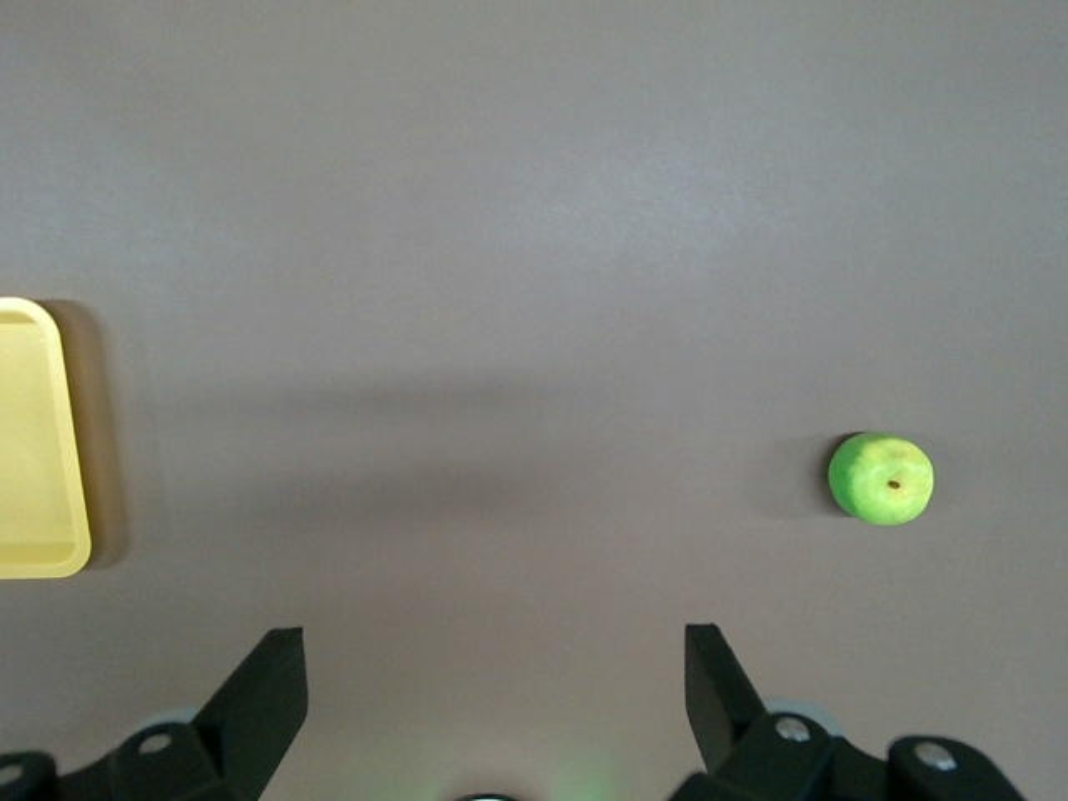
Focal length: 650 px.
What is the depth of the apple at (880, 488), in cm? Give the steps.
Physical size ≈ 8.0 cm
Opposite edges: (880, 433), (880, 526)
Size in the image = 526 - 433 = 93 px
Distance from the camera = focal length * physical size / size in the image = 650 * 8.0 / 93 = 55.9 cm
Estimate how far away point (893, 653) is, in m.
0.641
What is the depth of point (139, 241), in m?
0.580
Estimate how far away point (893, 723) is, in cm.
65.5
